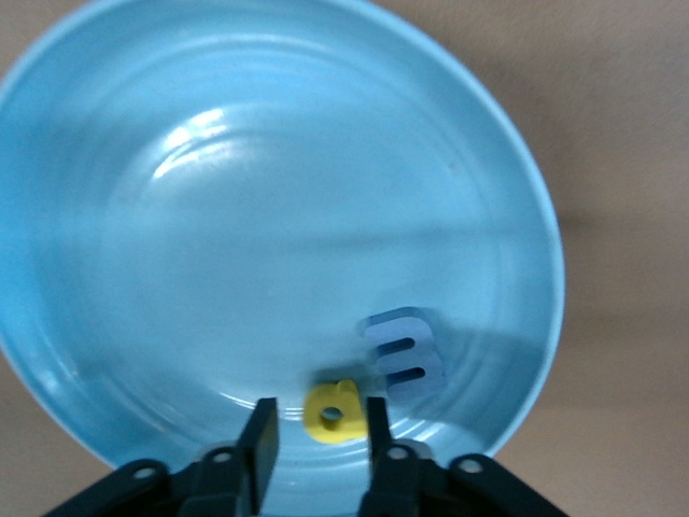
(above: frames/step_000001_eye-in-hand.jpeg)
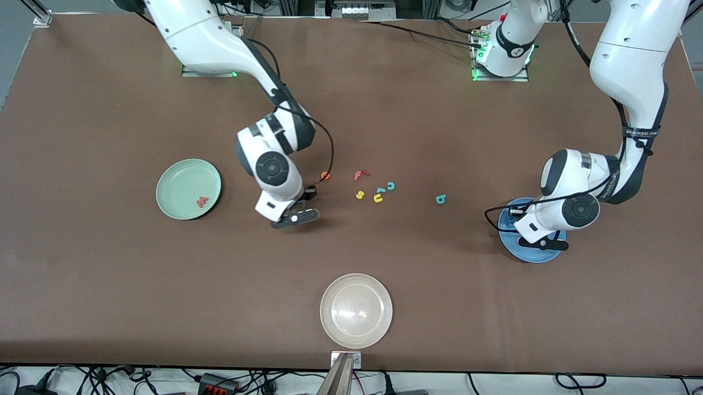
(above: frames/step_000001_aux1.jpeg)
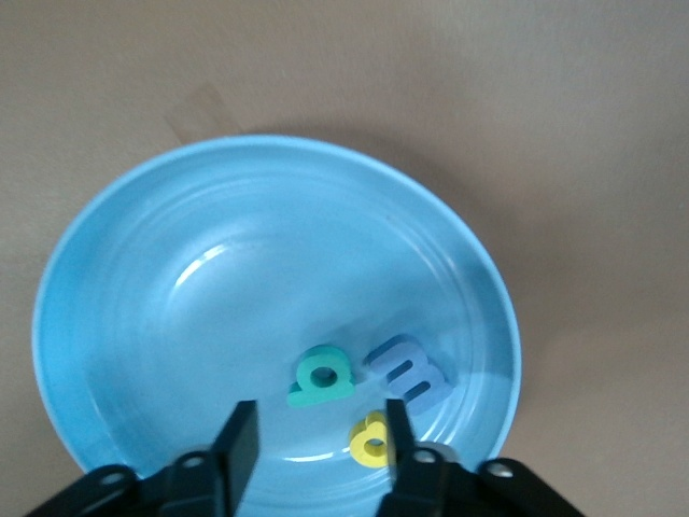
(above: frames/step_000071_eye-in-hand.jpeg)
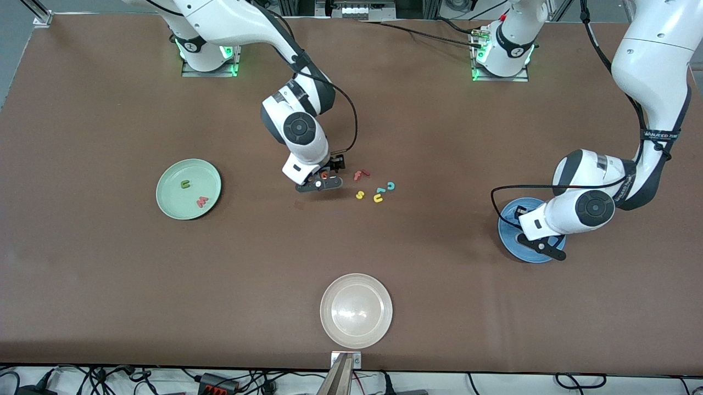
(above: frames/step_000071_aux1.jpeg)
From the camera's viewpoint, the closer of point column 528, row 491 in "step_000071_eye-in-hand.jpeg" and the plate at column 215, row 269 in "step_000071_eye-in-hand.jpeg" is point column 528, row 491 in "step_000071_eye-in-hand.jpeg".
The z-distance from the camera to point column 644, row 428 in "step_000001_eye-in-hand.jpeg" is 17 cm.
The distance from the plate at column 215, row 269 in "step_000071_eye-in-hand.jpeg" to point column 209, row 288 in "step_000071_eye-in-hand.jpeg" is 1 cm.
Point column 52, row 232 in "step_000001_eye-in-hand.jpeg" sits 15 cm from the camera.
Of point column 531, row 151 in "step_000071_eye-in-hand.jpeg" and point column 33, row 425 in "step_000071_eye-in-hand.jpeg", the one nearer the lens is point column 531, row 151 in "step_000071_eye-in-hand.jpeg".
